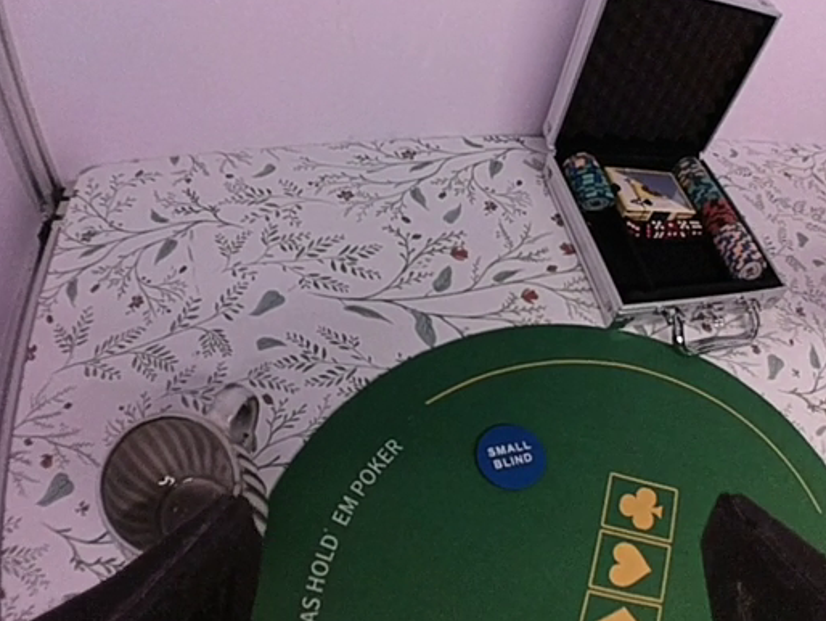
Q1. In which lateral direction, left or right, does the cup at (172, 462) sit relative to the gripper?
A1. left

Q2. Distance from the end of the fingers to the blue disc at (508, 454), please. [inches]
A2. about 11.3 inches

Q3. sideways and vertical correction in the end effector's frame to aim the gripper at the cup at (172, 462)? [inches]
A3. left 7.5 inches and down 5.9 inches

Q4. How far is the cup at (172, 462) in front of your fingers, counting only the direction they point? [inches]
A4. about 5.5 inches

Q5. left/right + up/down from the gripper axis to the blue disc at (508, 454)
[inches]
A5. right 0.7 inches and down 7.7 inches

